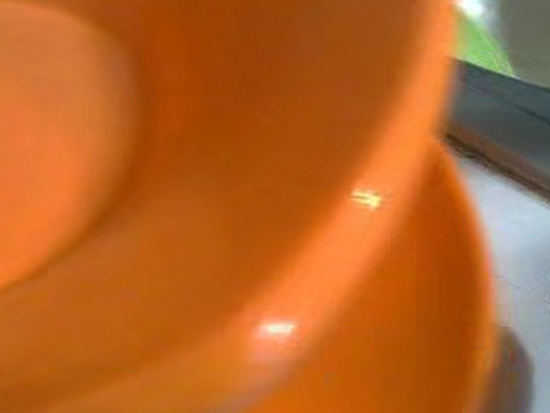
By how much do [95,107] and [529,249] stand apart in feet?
0.321

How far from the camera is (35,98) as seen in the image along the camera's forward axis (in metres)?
0.127

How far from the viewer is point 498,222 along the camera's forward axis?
4.88 inches

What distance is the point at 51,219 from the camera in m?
0.113

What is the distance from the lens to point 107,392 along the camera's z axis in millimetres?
67

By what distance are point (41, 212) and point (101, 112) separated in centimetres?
2.6

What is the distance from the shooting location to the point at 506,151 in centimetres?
14.0

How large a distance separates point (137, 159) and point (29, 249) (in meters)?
0.027

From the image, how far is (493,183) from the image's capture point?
13.4cm

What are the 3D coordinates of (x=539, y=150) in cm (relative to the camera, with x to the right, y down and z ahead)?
(6.6, -1.4, 14.0)

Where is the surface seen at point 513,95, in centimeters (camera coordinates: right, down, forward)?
(6.4, -3.0, 15.2)

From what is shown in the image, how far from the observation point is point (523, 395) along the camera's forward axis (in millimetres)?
94

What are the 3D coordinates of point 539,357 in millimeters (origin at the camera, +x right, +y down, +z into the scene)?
(48, 28, 100)

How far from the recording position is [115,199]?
0.114 metres

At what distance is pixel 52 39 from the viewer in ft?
0.441
